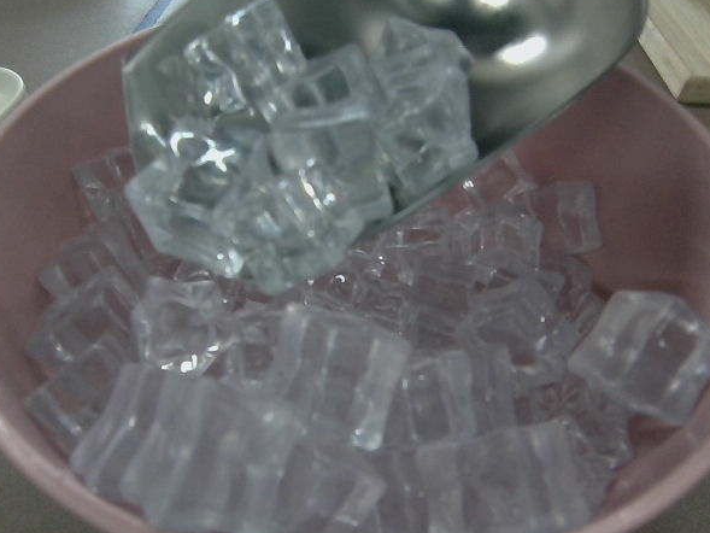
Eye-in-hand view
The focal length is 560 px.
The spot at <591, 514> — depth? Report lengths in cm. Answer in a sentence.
The distance from the camera to the spot at <591, 514> is 9.3 cm.
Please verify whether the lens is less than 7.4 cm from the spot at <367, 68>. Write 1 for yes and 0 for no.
0
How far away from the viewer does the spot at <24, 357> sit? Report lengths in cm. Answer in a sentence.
Along the camera's viewing axis, the spot at <24, 357> is 12.7 cm out.
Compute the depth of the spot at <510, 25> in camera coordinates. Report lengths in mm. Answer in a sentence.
Relative to the camera, the spot at <510, 25> sits at a depth of 150 mm.
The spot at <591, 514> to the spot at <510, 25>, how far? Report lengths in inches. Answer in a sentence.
The direct distance between the spot at <591, 514> and the spot at <510, 25> works out to 4.7 in.
